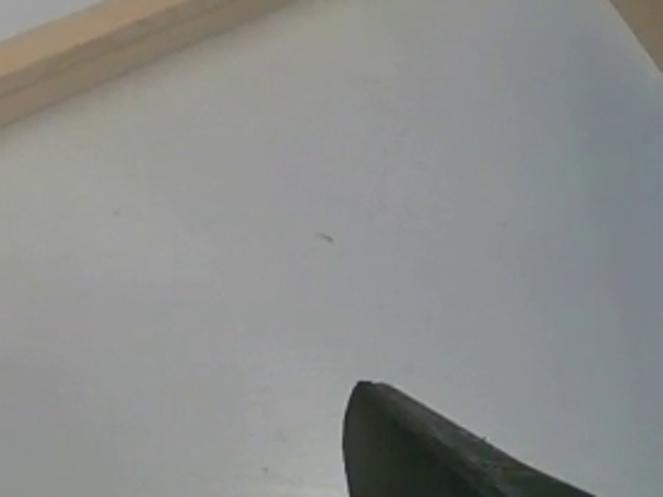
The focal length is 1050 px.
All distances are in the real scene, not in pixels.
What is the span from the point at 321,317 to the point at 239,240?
0.145ft

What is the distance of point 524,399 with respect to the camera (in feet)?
1.508

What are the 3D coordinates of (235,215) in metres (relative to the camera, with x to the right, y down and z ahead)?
(-0.039, -0.013, 0.414)

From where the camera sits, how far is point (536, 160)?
1.706 ft

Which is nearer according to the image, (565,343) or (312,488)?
(312,488)

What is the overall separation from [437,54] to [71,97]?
19.1 centimetres

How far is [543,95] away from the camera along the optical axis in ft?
1.775

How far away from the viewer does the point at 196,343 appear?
1.258 feet

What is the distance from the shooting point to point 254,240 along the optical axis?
41.6 centimetres

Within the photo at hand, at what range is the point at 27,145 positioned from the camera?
0.375m

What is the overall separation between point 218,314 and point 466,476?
11.51 inches

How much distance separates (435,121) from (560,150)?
7.1 centimetres

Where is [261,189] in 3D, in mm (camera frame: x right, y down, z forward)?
(-29, -24, 426)

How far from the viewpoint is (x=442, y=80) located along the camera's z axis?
0.507 m

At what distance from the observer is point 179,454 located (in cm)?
36.3

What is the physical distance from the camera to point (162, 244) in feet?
1.285

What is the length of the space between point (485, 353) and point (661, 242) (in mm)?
134

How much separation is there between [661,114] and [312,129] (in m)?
0.216

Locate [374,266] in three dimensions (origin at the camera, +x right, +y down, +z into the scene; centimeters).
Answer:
(1.5, 0.8, 44.4)
